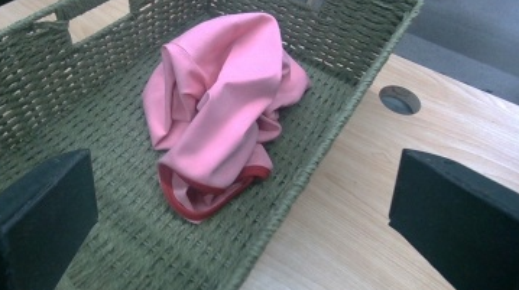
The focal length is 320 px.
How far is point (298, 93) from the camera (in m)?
0.34
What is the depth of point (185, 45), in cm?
27.3
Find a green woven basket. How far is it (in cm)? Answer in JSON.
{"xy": [31, 97], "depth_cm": 30.0}
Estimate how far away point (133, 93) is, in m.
0.37
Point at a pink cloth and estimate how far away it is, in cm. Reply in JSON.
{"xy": [227, 77], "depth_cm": 26.5}
